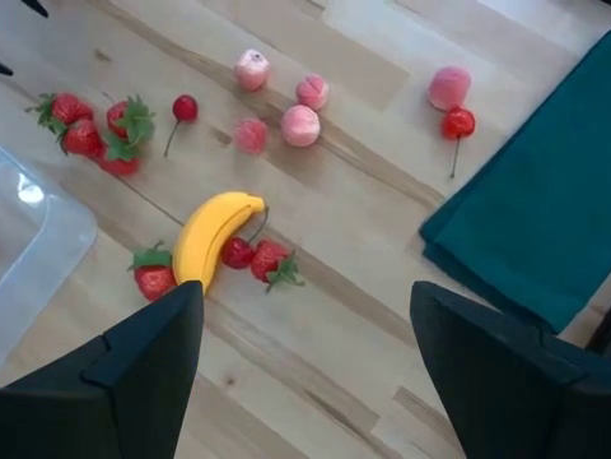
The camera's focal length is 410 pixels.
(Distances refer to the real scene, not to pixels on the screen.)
what is distance between the spot at pixel 195,236 and the spot at pixel 318,393
A rough figure will do. Reply in plain English.
It's about 16 centimetres.
Work out how far the spot at pixel 203,227 is from the camera's viewpoint. A rough figure will do. Reply in plain English.
About 32 centimetres from the camera.
depth of the spot at pixel 195,236
A rough figure will do. Reply in plain English.
About 32 centimetres.
For the spot at pixel 318,393 and the spot at pixel 169,297, whose distance to the camera is larger? Reply in plain English.
The spot at pixel 318,393 sits farther back.
How far away from the viewer does the spot at pixel 360,304 sit? A rough figure will do. Reply in plain English.
Roughly 34 centimetres.
Find the distance between the spot at pixel 153,100 and the camera. A rough figure will do. Reply in plain English.
Depth: 37 centimetres.
